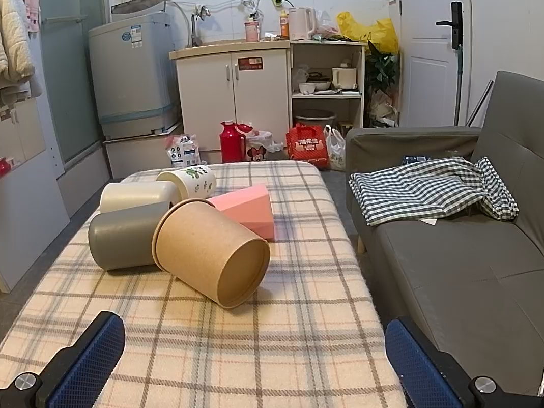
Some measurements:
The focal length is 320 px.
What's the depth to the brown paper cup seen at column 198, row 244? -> I'd estimate 0.274 metres.
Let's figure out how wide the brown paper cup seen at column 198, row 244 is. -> My estimate is 0.071 metres.
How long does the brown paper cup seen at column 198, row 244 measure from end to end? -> Approximately 0.116 metres.
